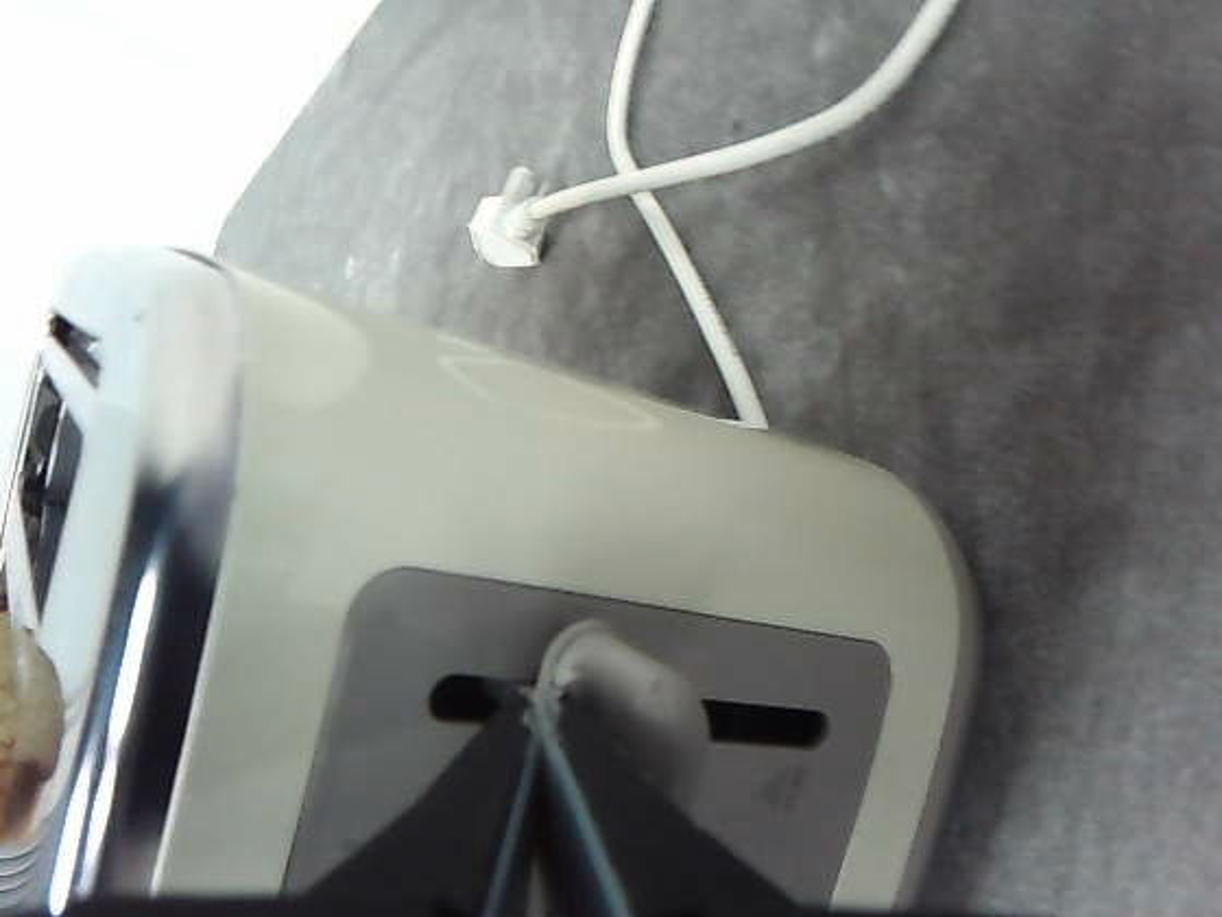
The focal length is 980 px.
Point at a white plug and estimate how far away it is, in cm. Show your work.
Position in the image: (505, 234)
Edge pixels: (507, 180), (507, 267)
Size in the image = 267 − 180 = 87 px
True size ≈ 3.7 cm
Depth = focal length × true size ÷ size in the image = 980 × 3.7 ÷ 87 = 41.7 cm
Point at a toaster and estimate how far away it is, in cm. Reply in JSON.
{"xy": [306, 518], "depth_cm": 13.0}
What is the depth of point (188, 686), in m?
0.125
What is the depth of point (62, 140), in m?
0.897
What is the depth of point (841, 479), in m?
0.207
